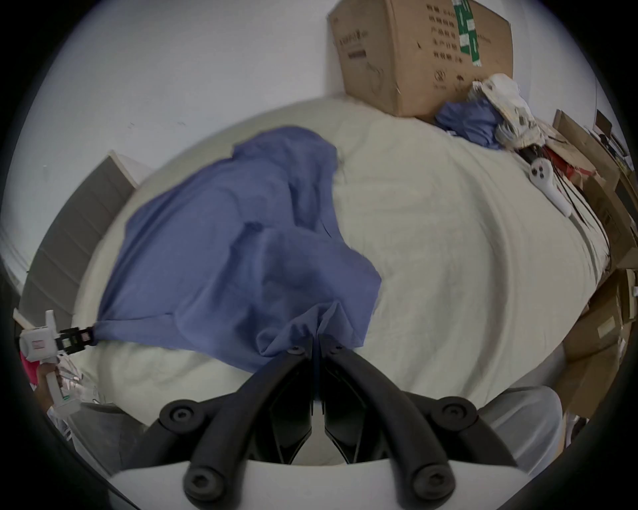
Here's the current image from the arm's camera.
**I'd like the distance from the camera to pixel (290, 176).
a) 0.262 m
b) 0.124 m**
a)

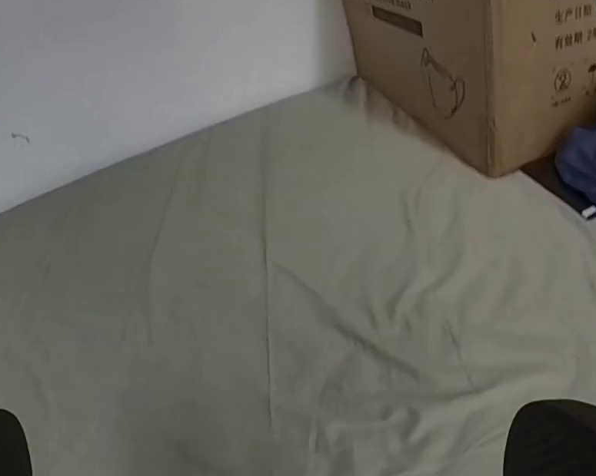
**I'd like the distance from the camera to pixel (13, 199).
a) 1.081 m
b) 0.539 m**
a)

